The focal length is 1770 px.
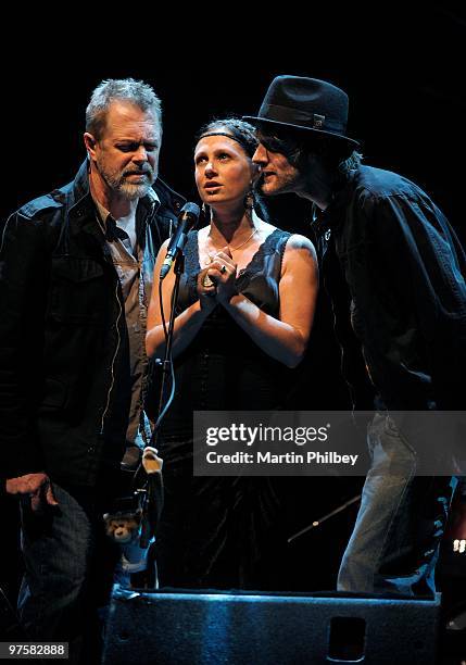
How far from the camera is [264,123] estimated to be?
548 centimetres

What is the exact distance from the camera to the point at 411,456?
4.74 m

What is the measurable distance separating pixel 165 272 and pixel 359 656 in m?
1.25

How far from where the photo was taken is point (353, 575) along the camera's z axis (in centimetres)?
473

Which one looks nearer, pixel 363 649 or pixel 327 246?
pixel 363 649

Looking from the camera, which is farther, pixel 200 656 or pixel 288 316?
pixel 288 316

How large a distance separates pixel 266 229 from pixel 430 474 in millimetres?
1578

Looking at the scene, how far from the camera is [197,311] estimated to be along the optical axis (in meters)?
5.43

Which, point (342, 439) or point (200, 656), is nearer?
point (200, 656)

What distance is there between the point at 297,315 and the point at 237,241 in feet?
1.62

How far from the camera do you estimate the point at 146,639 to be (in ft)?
12.8

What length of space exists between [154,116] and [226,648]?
2601mm

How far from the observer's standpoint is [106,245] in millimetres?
5863

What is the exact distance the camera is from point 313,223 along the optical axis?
5395 millimetres

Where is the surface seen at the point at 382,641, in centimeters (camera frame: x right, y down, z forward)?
(33, 68, 386)

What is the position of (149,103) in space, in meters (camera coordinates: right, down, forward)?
(-0.29, -0.78, 6.06)

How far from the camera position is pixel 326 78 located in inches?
302

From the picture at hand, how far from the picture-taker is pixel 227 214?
234 inches

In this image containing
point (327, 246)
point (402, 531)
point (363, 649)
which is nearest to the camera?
point (363, 649)

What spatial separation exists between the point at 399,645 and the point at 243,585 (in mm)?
1854

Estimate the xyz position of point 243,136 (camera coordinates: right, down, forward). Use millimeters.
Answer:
(36, -657, 5922)

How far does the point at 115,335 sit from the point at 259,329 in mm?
597

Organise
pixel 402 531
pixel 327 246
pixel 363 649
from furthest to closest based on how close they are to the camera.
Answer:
1. pixel 327 246
2. pixel 402 531
3. pixel 363 649
